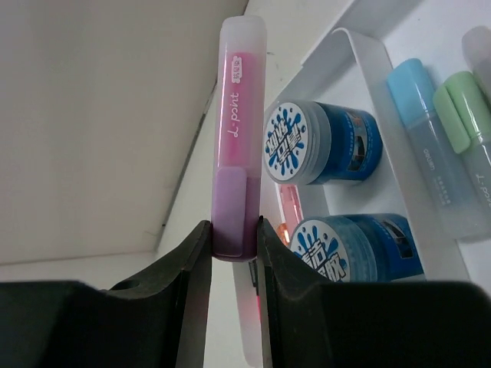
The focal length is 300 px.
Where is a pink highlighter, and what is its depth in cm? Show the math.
Location: (242, 34)
Edge pixels: (233, 261), (244, 16)
Size in pixels = sqrt((244 - 233)**2 + (261 - 16)**2) = 245 px
Actual size ~ 11.9 cm
Depth = focal length * actual size / size in pixels = 300 * 11.9 / 245 = 14.6 cm
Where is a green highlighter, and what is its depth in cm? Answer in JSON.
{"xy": [459, 101], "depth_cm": 17.1}
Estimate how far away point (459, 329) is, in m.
0.03
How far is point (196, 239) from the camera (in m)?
0.11
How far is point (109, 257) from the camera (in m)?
0.97
